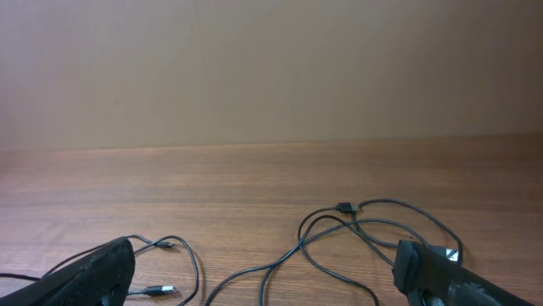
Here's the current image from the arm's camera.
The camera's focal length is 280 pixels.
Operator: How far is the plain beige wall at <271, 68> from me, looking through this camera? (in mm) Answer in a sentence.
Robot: Seen from the camera, the plain beige wall at <271, 68> lies at a depth of 567 millimeters.
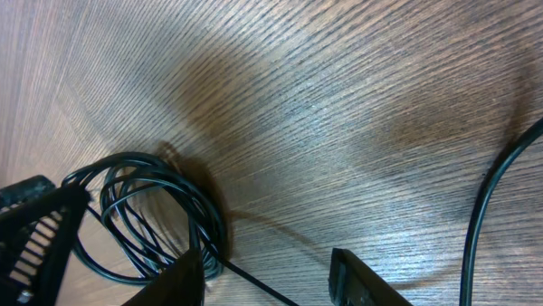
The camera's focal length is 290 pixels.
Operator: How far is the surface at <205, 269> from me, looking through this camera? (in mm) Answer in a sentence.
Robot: Seen from the camera, the surface at <205, 269> lies at a depth of 209 millimeters.
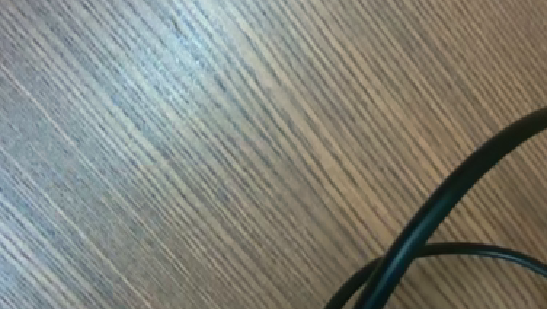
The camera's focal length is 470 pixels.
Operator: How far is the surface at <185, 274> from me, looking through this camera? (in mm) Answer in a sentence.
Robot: Seen from the camera, the surface at <185, 274> lies at a depth of 145 millimeters.
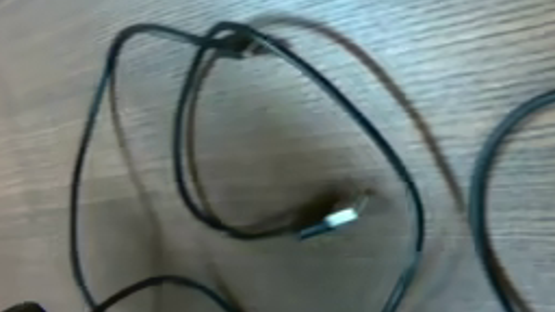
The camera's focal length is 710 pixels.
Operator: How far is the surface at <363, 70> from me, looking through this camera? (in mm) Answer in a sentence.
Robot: Seen from the camera, the surface at <363, 70> lies at a depth of 238 millimeters.
